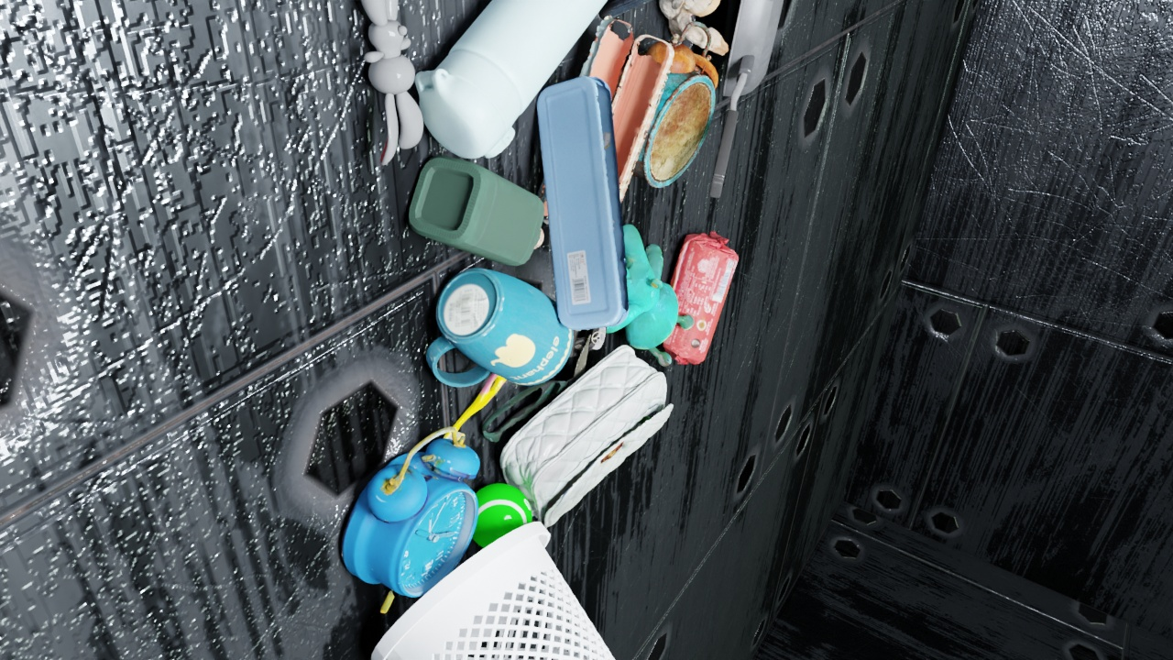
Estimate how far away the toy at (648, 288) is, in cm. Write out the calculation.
Endpoints: (625, 224), (667, 366)
True size: about 16.8 cm
Apparent size = sqrt((667 - 625)^2 + (366 - 224)^2) = 148 px
Focal length: about 840 px
Depth = focal length * true size / apparent size = 840 * 16.8 / 148 = 95.4 cm
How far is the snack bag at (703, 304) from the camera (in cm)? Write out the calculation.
Endpoints: (716, 233), (675, 361)
True size: about 17.2 cm
Apparent size = sqrt((716 - 675)^2 + (361 - 233)^2) = 134 px
Depth = focal length * true size / apparent size = 840 * 17.2 / 134 = 107.8 cm
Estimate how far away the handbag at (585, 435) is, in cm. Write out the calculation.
Endpoints: (524, 495), (661, 372)
True size: about 19.5 cm
Apparent size = sqrt((661 - 524)^2 + (495 - 372)^2) = 184 px
Depth = focal length * true size / apparent size = 840 * 19.5 / 184 = 89.0 cm
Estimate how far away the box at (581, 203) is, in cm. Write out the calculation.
Endpoints: (572, 78), (594, 329)
True size: about 21.0 cm
Apparent size = sqrt((594 - 572)^2 + (329 - 78)^2) = 252 px
Depth = focal length * true size / apparent size = 840 * 21.0 / 252 = 70.0 cm
